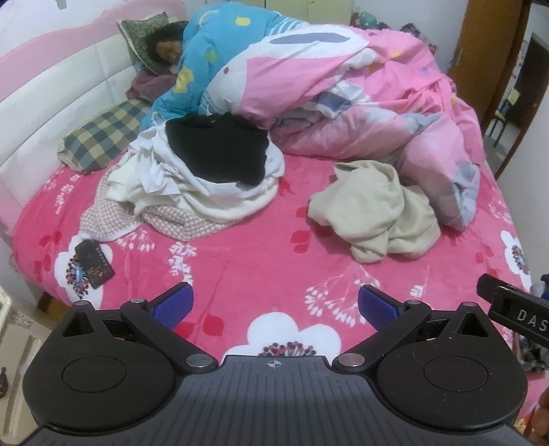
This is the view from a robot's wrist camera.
[request] What's the depth of the black garment at pixel (220, 147) in this frame (cm)? No need to be exact. Don't use digits.
[reply] sixty-two centimetres
[request] How far away from the viewer does the person at pixel (165, 47) sit (cm)? No need to be exact. Don't use digits.
[reply] eighty-four centimetres
[request] Give the 3D distance separating the dark remote at pixel (94, 262) and the black garment at pixel (220, 147). (in cm) No need to be exact. Don't use digits.
[reply] forty-five centimetres
[request] Looking at this photo, what's the depth of the dark remote at pixel (94, 262) (cm)? No need to be exact. Don't use digits.
[reply] fifty-three centimetres
[request] The pink flowered bed at pixel (240, 260) or the surface at (423, 29): which one is nearer the camera?
[reply] the pink flowered bed at pixel (240, 260)
